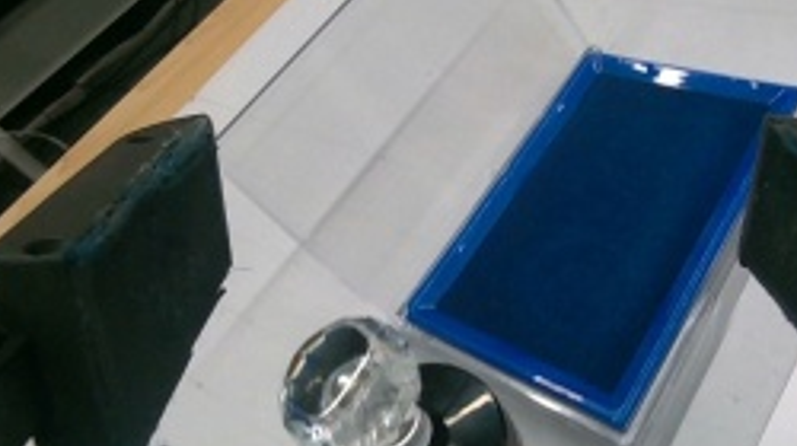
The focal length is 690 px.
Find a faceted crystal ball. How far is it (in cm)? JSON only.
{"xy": [352, 380], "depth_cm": 15.6}
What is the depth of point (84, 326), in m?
0.07
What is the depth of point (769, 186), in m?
0.10
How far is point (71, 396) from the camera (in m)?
0.07
